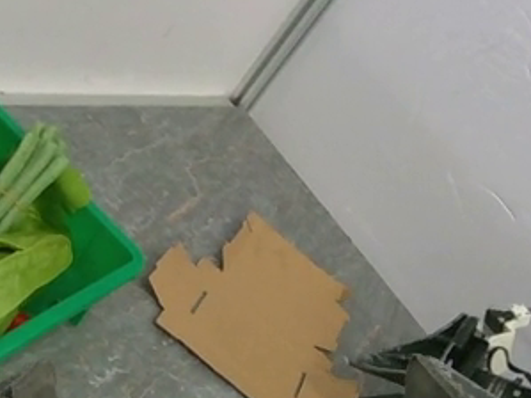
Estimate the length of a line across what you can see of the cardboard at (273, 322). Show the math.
Actual span ≈ 23.4 cm
Edge pixels: (178, 245), (356, 390)
Apparent span = sqrt((356 - 178)^2 + (390 - 245)^2) = 230 px
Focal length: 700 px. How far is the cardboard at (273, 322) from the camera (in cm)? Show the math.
Distance from the camera = focal length * actual span / apparent span = 700 * 23.4 / 230 = 71.2 cm
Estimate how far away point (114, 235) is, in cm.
55.7
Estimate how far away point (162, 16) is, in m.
0.772
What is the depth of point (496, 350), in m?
0.658
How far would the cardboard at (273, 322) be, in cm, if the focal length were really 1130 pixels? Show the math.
Distance from the camera = focal length * actual span / apparent span = 1130 * 23.4 / 230 = 115.0 cm
